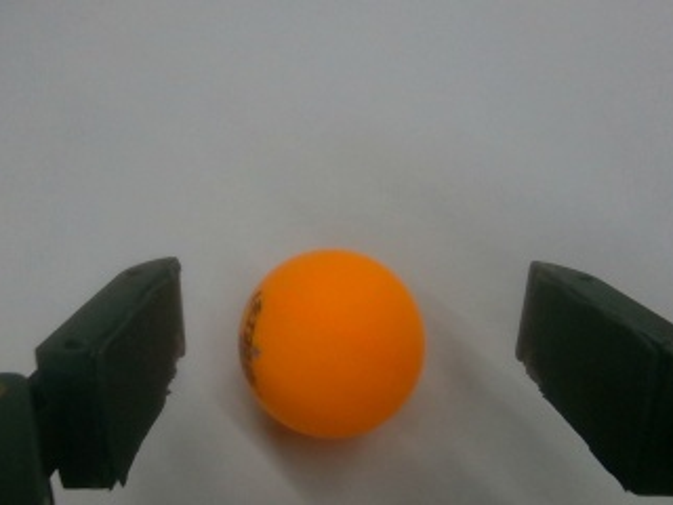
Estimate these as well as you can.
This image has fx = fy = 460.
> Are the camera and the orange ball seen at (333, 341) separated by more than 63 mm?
Yep
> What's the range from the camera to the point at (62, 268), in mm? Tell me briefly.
The point at (62, 268) sits 134 mm from the camera.
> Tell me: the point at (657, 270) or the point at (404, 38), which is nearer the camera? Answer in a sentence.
The point at (657, 270) and the point at (404, 38) differ in depth, and the closer of them is the point at (657, 270).
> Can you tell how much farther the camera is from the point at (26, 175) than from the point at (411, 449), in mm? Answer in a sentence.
Along the viewing axis, the point at (26, 175) lies beyond the point at (411, 449) by 42 mm.
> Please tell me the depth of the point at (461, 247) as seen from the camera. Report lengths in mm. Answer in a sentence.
The point at (461, 247) appears at a camera distance of 142 mm.
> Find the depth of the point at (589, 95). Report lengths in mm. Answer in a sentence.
From the viewpoint of this photo, the point at (589, 95) is 180 mm away.
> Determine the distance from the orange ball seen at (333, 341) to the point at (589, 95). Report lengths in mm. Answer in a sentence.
The estimated distance from the point at (589, 95) to the orange ball seen at (333, 341) is 156 mm.
